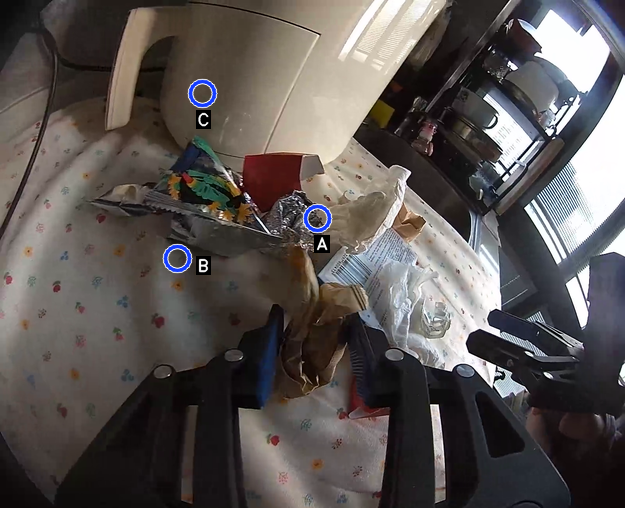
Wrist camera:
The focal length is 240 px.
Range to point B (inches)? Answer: Approximately 5.0 inches.
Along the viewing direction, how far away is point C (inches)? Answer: 5.1 inches from the camera.
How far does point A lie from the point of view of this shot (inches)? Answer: The depth is 6.4 inches.
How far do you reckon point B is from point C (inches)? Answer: Roughly 4.5 inches.
